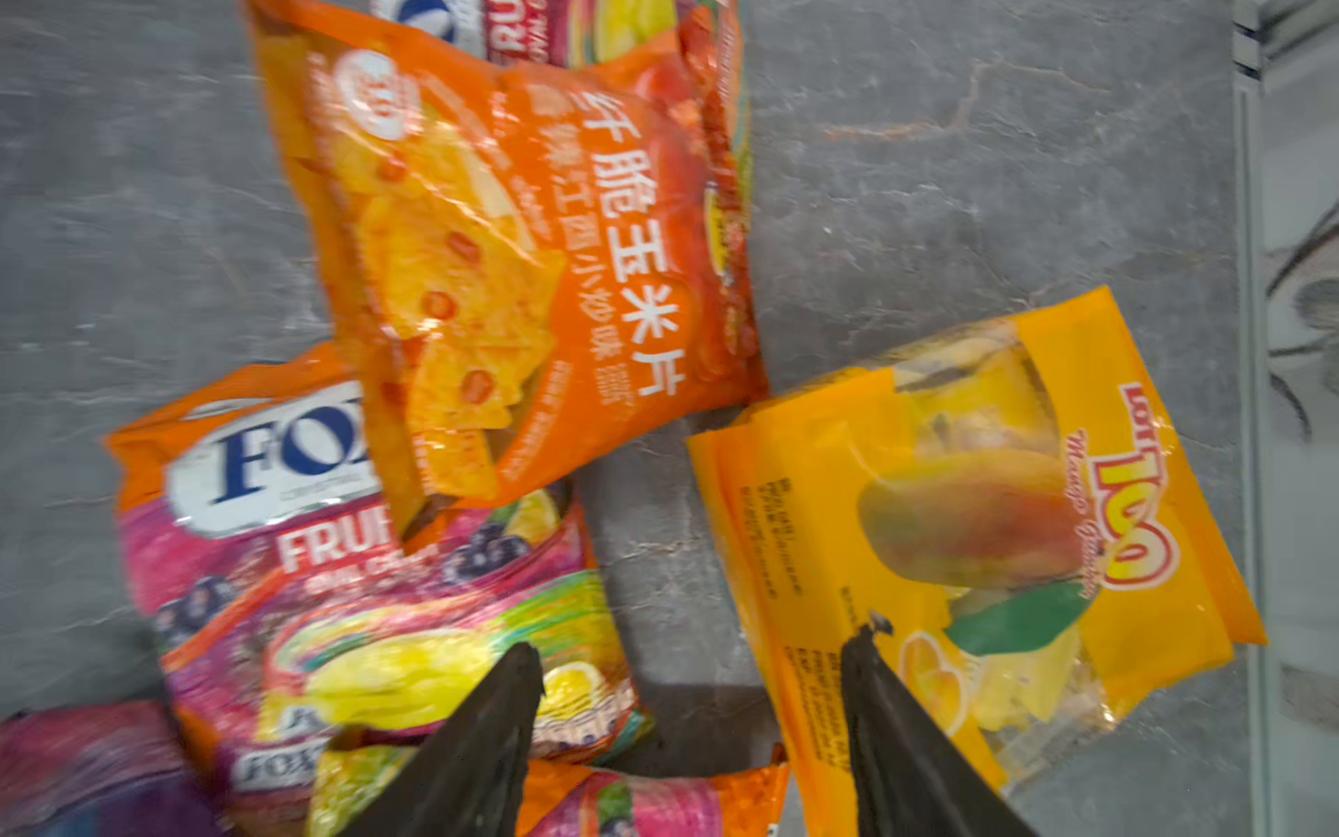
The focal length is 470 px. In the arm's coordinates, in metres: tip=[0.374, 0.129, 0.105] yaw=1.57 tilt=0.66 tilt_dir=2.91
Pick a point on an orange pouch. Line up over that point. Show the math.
Orange pouch: pixel (541, 309)
Going straight down, the gripper lands at: (639, 583)
Offset right in the picture ≈ -0.035 m
Offset up in the picture ≈ 0.083 m
Picture right, in the arm's axes = (cos(yaw), sin(yaw)) = (cos(1.57), sin(1.57)) = (0.001, 1.000)
Picture up, in the arm's axes = (-sin(yaw), cos(yaw)) = (-1.000, 0.001)
Move = offset right × picture right + offset up × picture up = -0.035 × (0.001, 1.000) + 0.083 × (-1.000, 0.001) = (-0.083, -0.035) m
New position = tip + move = (0.374, 0.129) + (-0.083, -0.035) = (0.291, 0.094) m
Length of the move = √((-0.083)² + (-0.035)²) = 0.090 m
Lined up to begin with (within 0.02 m)? 0.090 ≥ 0.02, so no
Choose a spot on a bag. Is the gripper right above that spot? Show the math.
Bag: pixel (314, 629)
Going straight down, the gripper lands at: (639, 583)
Offset right in the picture ≈ -0.096 m
Offset up in the picture ≈ -0.003 m
Picture right, in the arm's axes = (cos(yaw), sin(yaw)) = (cos(1.57), sin(1.57)) = (0.001, 1.000)
Picture up, in the arm's axes = (-sin(yaw), cos(yaw)) = (-1.000, 0.001)
Move = offset right × picture right + offset up × picture up = -0.096 × (0.001, 1.000) + (-0.003) × (-1.000, 0.001) = (0.003, -0.096) m
New position = tip + move = (0.374, 0.129) + (0.003, -0.096) = (0.377, 0.033) m
Length of the move = √(0.003² + (-0.096)²) = 0.096 m
Lined up (within 0.02 m)? 0.096 ≥ 0.02, so no
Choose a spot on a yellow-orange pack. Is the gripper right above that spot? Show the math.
Yellow-orange pack: pixel (959, 498)
Going straight down, the gripper lands at: (639, 583)
Offset right in the picture ≈ 0.093 m
Offset up in the picture ≈ 0.031 m
Picture right, in the arm's axes = (cos(yaw), sin(yaw)) = (cos(1.57), sin(1.57)) = (0.001, 1.000)
Picture up, in the arm's axes = (-sin(yaw), cos(yaw)) = (-1.000, 0.001)
Move = offset right × picture right + offset up × picture up = 0.093 × (0.001, 1.000) + 0.031 × (-1.000, 0.001) = (-0.031, 0.093) m
New position = tip + move = (0.374, 0.129) + (-0.031, 0.093) = (0.343, 0.222) m
Length of the move = √((-0.031)² + 0.093²) = 0.098 m
Lined up (within 0.02 m)? 0.098 ≥ 0.02, so no
